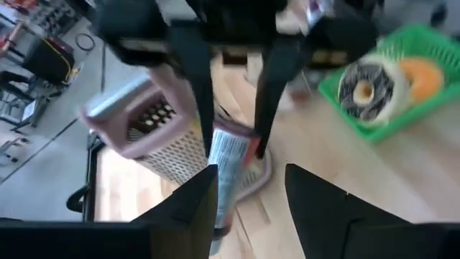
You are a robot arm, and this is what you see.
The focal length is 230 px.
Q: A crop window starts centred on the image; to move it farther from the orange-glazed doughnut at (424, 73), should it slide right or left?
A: left
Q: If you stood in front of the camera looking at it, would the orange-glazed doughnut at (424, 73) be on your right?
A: no
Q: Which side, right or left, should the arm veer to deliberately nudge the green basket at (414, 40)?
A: right
